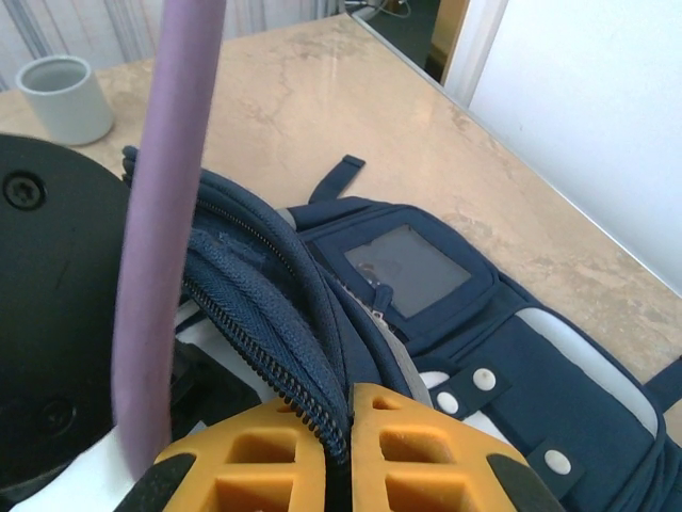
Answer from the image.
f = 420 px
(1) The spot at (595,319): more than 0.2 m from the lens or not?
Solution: Yes
